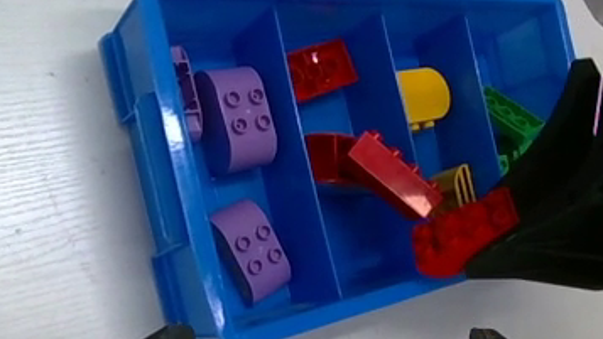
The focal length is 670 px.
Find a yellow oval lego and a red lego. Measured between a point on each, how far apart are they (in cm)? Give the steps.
Yellow oval lego: at (426, 93), depth: about 48.9 cm
Red lego: at (321, 68), depth: about 44.9 cm
Gap in the image plane: about 7.6 cm
Depth gap = 48.9 - 44.9 = 4.0 cm
Total distance = sqrt(gap in the image plane^2 + depth gap^2) = sqrt(7.6^2 + 4.0^2) = 8.6 cm
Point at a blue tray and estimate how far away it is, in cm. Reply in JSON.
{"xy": [478, 21], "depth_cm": 50.9}
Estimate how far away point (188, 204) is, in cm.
32.6
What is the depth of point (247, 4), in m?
0.38
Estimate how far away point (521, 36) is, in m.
0.55
